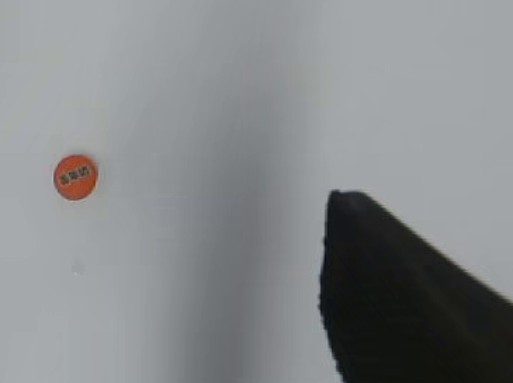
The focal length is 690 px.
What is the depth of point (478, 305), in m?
0.083
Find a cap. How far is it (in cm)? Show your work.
Pixel: (75, 176)
Edge pixels: (75, 155), (75, 199)
Span in pixels = 199 − 155 = 44 px
Real span ≈ 3.0 cm
Depth = focal length × real span ÷ span in pixels = 690 × 3.0 ÷ 44 = 47.0 cm
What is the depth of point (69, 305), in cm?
45.4
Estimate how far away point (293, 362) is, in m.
0.455
